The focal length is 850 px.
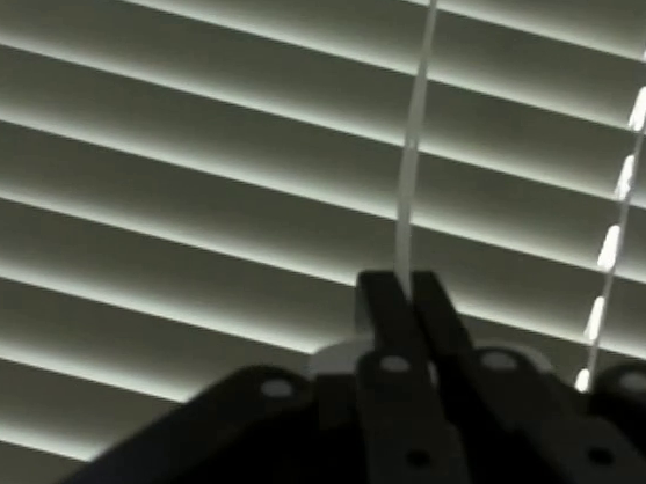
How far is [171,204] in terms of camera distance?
21.2 cm

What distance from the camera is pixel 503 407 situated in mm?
118

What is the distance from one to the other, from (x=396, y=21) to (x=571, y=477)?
5.91 inches

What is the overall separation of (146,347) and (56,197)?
0.145 feet

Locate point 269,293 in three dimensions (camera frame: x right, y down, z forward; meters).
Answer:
(-0.014, 0.013, 0.216)

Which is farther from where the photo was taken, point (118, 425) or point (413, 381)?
point (118, 425)

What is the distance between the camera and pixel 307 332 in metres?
0.217

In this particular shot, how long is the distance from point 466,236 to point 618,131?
4.9 centimetres

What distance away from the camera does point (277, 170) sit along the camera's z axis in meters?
0.217

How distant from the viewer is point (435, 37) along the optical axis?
0.732ft

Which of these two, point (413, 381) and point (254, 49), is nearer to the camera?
point (413, 381)

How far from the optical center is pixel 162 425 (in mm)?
110

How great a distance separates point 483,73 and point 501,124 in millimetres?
14

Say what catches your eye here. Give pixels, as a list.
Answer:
- thin cord [421,79]

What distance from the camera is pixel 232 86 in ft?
0.707

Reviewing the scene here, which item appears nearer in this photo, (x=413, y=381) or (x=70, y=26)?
(x=413, y=381)

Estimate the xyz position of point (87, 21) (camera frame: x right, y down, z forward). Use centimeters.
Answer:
(-6.0, -5.6, 21.0)

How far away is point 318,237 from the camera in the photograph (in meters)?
0.218
